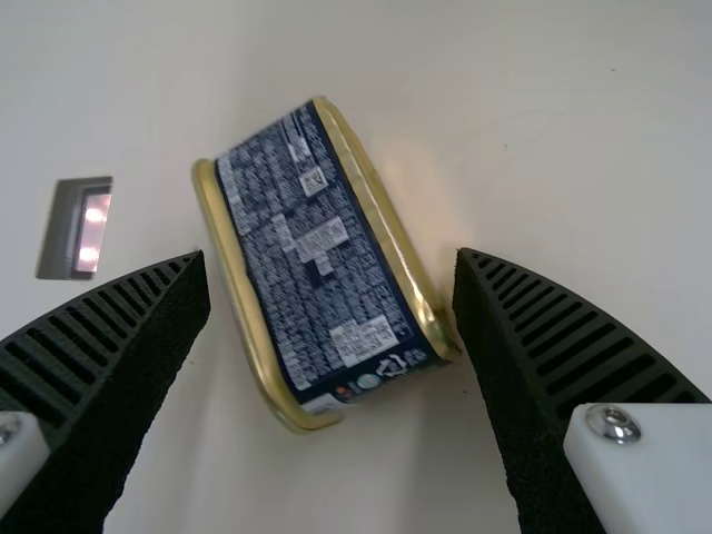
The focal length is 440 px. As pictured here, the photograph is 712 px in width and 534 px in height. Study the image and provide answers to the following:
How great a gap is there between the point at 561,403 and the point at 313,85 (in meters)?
0.189

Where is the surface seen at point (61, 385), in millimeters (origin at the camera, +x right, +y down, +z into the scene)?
(-55, 24, 81)

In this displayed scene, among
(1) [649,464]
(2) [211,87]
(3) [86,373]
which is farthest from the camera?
(2) [211,87]

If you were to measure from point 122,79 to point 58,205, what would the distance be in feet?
0.285

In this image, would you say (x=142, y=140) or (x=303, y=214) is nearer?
(x=303, y=214)

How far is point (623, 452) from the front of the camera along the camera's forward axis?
62 millimetres

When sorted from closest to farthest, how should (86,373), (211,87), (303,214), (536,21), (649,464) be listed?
(649,464), (86,373), (303,214), (536,21), (211,87)

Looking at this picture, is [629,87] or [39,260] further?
[39,260]

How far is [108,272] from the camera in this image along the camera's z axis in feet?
0.778

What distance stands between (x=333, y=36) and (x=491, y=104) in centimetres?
9.0

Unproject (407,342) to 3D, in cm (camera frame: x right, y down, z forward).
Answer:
(1.5, 2.5, 13.0)

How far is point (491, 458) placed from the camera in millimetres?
156

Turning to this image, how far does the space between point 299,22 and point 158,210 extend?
4.93 inches

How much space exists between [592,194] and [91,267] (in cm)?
25.2

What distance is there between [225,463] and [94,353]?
0.406 feet

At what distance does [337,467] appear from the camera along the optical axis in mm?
174

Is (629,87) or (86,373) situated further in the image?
(629,87)

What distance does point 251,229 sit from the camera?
0.156 metres

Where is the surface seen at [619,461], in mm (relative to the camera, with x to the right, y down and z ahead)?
(37, 29, 61)

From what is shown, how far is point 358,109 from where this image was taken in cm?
20.5

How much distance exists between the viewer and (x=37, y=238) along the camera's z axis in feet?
0.867

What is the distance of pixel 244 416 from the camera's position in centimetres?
19.2

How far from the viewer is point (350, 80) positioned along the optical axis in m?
0.210
